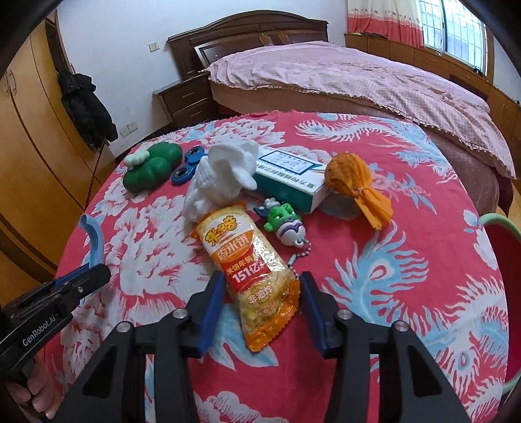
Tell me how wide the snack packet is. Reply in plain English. To grasp the snack packet, the gripper must open about 3.7 centimetres.
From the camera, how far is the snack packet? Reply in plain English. Along the camera's viewing axis, the snack packet is 11.0 centimetres out.
